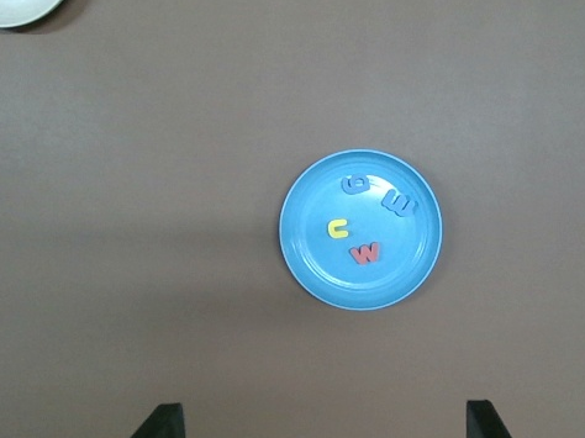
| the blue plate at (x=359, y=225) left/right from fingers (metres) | right by 0.017 |
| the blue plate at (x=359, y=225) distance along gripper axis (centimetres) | 43.9 |
